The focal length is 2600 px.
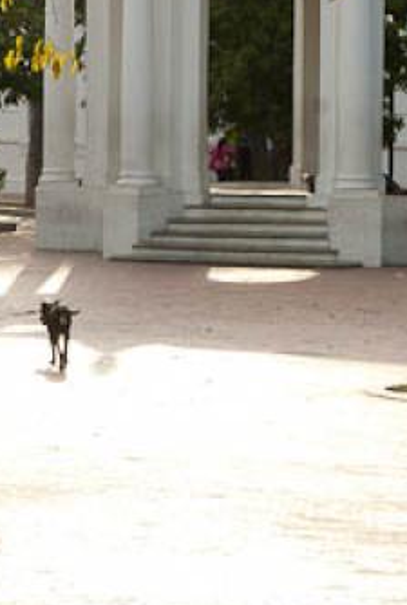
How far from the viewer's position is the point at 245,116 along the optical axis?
1956 inches

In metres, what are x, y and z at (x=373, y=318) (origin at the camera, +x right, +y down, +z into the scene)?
(1.64, 0.16, 25.28)

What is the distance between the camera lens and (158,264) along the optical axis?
34.1 m

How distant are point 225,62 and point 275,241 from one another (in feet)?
48.2

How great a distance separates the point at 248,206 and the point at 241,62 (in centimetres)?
1192

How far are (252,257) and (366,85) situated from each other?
9.54ft

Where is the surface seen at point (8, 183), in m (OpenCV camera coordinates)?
(-4.65, -2.84, 61.86)

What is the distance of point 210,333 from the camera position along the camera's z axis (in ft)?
76.6

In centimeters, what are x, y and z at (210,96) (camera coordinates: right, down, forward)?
(14, -394, 4973)

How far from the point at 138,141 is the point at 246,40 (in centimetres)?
1348

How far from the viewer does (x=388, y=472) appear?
45.1ft

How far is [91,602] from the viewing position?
9.60m

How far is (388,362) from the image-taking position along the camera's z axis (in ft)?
67.8

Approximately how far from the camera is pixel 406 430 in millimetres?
15765

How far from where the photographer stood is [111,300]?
89.7 ft

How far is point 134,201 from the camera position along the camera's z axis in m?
34.9

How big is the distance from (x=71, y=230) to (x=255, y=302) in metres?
9.67
